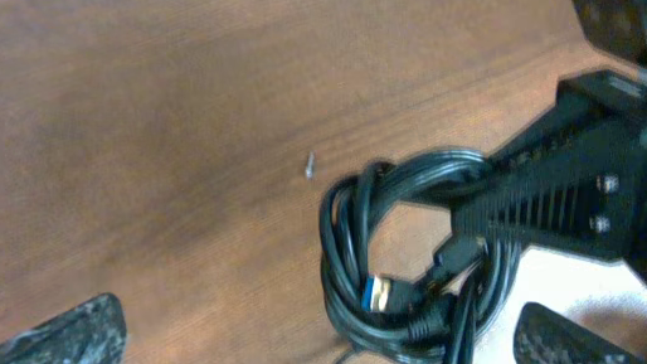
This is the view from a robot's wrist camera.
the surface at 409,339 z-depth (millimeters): 177
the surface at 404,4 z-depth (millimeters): 456
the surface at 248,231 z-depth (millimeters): 352
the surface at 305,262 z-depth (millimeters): 353
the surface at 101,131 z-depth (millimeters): 351
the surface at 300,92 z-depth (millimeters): 399
